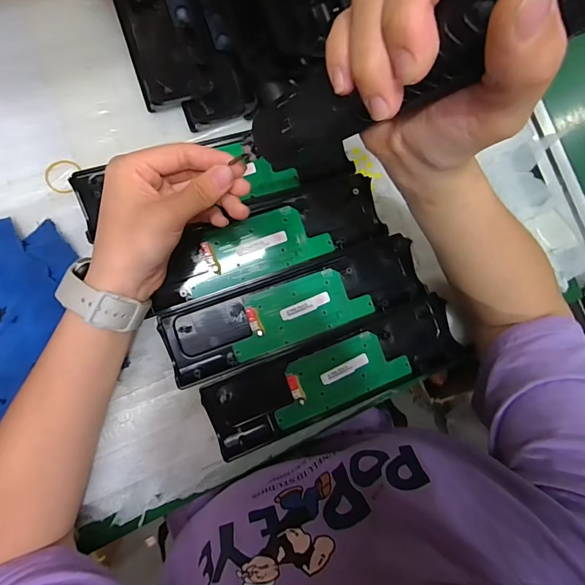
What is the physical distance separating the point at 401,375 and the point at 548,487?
0.154 metres

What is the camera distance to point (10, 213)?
33.8cm

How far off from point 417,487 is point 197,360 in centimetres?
20.6

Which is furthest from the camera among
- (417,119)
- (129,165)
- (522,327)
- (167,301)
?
(167,301)

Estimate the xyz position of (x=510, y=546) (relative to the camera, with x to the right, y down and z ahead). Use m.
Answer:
(0.121, 0.141, 0.213)

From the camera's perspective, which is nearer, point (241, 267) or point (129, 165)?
point (129, 165)

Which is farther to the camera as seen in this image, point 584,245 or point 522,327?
point 584,245

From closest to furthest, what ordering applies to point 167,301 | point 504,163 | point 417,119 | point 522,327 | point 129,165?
point 417,119 < point 129,165 < point 522,327 < point 167,301 < point 504,163

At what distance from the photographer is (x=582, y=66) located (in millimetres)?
580

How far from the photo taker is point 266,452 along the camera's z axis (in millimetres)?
361

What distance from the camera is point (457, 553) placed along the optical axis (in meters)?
0.215

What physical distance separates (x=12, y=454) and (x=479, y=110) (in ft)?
1.090

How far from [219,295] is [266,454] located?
0.155 metres

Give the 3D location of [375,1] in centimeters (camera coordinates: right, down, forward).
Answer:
(3.1, -10.8, 14.4)

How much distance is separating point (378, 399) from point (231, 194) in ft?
0.794

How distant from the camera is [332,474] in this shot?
30.2cm

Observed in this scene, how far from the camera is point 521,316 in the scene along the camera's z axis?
31.2 centimetres

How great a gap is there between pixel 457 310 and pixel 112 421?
0.332m

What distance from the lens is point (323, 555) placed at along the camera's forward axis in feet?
0.812

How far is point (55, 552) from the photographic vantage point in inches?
10.56

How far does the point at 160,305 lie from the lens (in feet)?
1.146

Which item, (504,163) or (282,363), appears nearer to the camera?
(282,363)

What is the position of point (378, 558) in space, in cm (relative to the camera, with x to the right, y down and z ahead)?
(5.1, 15.7, 22.7)
